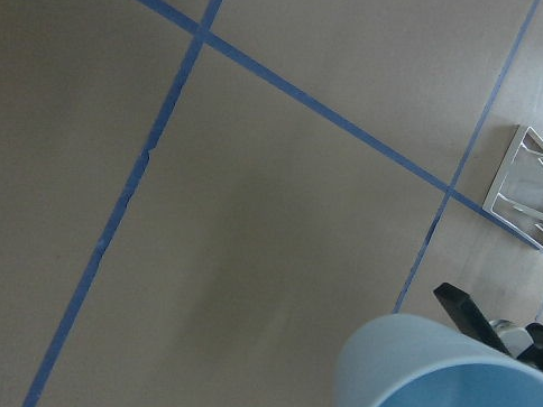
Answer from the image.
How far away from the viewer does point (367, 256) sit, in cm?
~60.3cm
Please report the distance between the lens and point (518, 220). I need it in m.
~0.777m
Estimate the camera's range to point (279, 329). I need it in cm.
~55.7cm
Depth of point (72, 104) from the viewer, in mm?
~380mm
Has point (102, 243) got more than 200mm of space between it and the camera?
yep
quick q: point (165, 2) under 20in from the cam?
yep
